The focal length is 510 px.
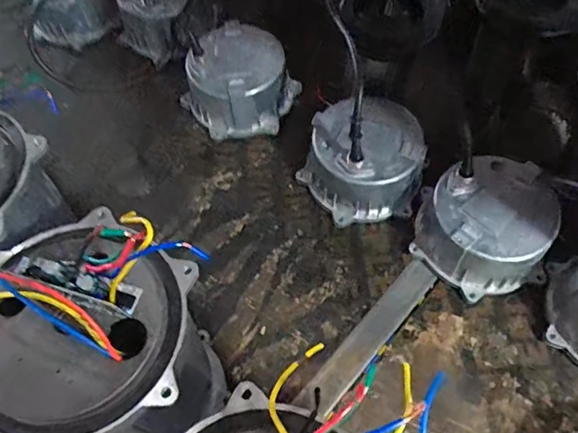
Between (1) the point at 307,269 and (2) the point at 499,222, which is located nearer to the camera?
(2) the point at 499,222

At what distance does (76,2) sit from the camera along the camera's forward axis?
2.541ft

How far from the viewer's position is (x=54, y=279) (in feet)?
1.039

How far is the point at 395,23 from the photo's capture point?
63.8 cm

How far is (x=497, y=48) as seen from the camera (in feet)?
2.098

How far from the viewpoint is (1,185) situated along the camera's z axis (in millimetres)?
398

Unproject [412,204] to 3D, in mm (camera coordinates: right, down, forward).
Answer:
(156, -16, 648)

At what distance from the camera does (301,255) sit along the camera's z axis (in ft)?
2.047

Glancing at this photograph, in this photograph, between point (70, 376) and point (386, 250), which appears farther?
point (386, 250)

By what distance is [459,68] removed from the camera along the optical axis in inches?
25.69

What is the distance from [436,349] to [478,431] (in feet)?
0.294

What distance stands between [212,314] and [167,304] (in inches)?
10.06

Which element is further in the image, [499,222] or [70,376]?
[499,222]

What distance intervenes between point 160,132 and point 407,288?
40.2 cm

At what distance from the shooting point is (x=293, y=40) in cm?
79.5

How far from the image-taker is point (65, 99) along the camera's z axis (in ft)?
2.430

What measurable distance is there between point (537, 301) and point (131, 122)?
582 millimetres

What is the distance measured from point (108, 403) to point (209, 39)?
525 millimetres

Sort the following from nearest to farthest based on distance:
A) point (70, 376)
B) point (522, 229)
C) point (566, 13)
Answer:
point (70, 376), point (522, 229), point (566, 13)

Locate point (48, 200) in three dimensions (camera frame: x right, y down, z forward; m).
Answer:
(-0.213, -0.014, 0.452)

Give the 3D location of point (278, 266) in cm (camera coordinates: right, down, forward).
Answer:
(-1.3, 6.1, 62.1)

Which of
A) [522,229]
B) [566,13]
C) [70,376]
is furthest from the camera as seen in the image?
[566,13]

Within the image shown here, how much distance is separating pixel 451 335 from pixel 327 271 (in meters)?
0.157
